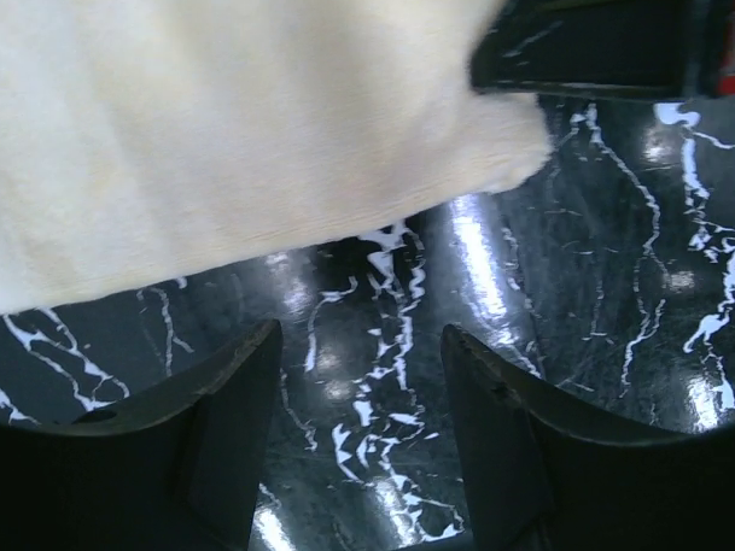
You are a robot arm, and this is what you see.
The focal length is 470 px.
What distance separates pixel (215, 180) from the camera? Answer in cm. Around 17.5 cm
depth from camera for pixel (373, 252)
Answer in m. Around 0.202 m
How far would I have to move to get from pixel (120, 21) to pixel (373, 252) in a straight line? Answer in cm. Around 12.7 cm
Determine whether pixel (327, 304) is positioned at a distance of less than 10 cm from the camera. No
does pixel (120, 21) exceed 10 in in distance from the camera No
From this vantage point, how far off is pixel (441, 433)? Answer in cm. Around 22.9 cm
